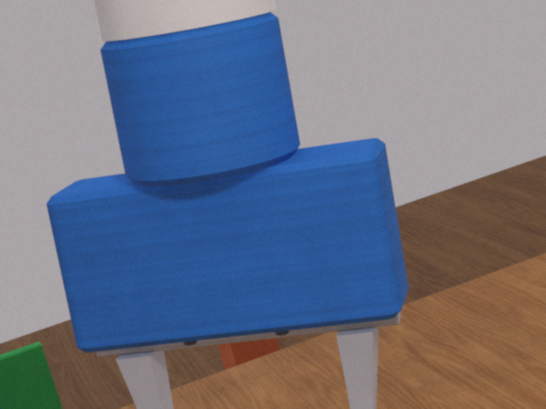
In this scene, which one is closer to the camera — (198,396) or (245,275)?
(245,275)

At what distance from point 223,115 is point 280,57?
0.033 metres

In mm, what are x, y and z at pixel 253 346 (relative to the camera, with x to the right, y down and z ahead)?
(-41, 301, 2833)

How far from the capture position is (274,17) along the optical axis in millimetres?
459

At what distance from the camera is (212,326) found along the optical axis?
1.542 feet

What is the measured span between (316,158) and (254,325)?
0.207ft

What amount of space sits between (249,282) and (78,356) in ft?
12.737

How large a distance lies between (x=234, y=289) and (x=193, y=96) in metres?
0.071

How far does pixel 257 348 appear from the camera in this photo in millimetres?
2836

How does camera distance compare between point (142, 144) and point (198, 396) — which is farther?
point (198, 396)

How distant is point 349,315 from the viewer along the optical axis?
1.507ft

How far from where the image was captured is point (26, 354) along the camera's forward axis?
3.290 meters

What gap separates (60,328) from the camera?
4.632 meters

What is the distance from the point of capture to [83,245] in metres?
0.473

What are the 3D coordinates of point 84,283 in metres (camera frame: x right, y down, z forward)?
(-0.067, 0.028, 0.476)

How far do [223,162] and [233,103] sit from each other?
2.0 cm

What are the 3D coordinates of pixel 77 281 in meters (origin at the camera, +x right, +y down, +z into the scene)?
(-0.070, 0.028, 0.476)

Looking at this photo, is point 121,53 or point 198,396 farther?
point 198,396

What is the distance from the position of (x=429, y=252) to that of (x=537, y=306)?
10.536 feet

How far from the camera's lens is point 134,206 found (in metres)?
0.466

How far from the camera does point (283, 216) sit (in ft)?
1.496
